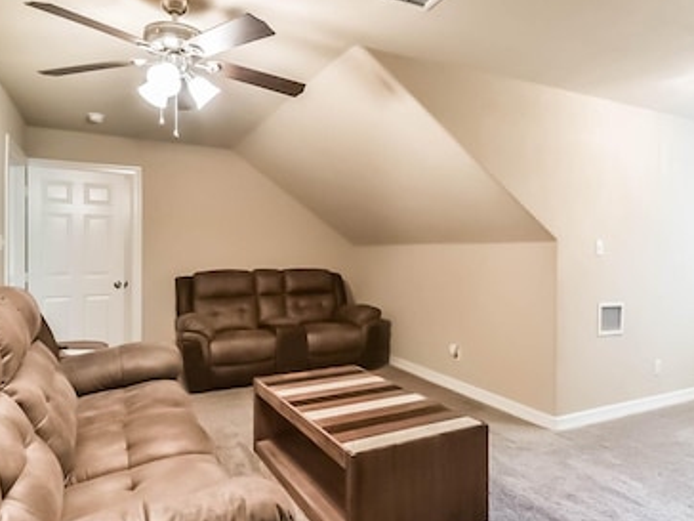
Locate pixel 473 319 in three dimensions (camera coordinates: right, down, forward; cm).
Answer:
(105, 49, 388)

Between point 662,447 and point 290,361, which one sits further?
point 290,361

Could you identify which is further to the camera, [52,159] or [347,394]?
[52,159]

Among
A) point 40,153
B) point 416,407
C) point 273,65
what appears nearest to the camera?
point 416,407

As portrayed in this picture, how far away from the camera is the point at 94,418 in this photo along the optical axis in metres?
2.12

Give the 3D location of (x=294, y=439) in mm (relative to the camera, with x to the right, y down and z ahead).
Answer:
(-318, 1061, 2772)

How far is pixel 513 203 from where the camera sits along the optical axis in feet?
10.0

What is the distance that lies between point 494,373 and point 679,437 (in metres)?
1.20

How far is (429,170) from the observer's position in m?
3.27

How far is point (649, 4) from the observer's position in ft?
6.47

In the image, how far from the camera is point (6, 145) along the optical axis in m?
3.21

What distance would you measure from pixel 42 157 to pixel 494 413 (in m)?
4.47

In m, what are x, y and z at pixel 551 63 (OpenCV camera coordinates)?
(1.18, -1.13, 2.64)

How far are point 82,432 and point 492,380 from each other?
2862mm

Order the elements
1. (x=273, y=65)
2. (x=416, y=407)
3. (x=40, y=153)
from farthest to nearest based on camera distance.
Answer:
(x=40, y=153) → (x=273, y=65) → (x=416, y=407)

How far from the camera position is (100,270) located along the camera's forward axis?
446 centimetres

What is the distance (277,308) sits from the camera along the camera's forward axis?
4883 mm

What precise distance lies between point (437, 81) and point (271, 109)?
145 cm

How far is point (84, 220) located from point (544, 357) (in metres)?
4.19

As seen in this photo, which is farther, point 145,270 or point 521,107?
point 145,270

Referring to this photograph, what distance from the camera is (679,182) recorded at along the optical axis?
146 inches

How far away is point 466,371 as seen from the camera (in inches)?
157

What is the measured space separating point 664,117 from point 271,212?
12.3 feet
